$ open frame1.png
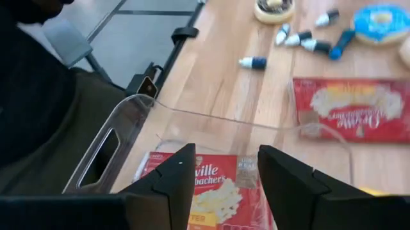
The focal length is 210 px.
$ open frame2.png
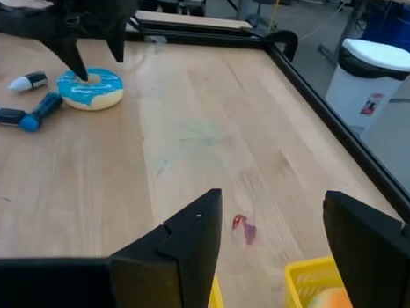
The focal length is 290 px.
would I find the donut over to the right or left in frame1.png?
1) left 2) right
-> 2
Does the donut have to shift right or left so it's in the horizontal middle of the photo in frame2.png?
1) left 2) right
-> 2
